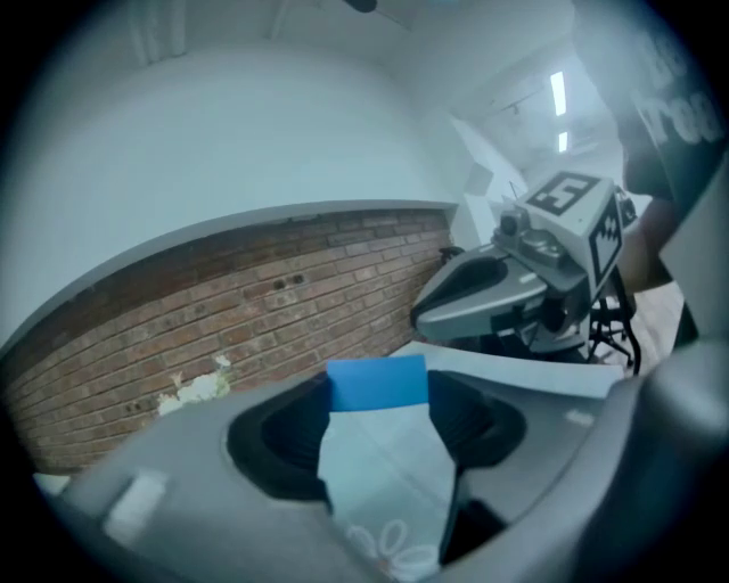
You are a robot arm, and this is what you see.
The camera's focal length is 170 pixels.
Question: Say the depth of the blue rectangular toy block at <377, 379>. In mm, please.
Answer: Around 92 mm.

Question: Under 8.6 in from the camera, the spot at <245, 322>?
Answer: no

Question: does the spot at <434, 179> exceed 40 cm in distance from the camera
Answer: yes

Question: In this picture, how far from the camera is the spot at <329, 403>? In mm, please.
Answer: 82 mm.

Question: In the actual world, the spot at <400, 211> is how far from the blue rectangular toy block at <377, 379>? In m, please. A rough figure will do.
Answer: Straight line: 0.98 m.

